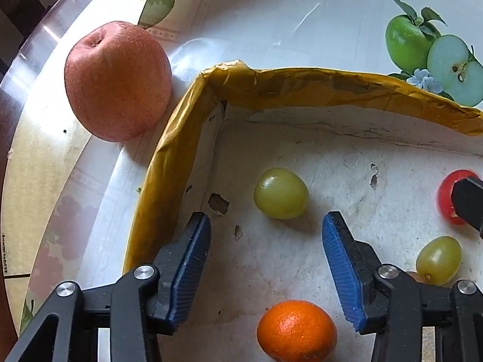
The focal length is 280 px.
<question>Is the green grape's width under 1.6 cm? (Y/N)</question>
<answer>N</answer>
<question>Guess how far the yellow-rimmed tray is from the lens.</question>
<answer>Its depth is about 13 cm.</answer>
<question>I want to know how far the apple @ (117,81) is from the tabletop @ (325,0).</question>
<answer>My estimate is 16 cm.</answer>
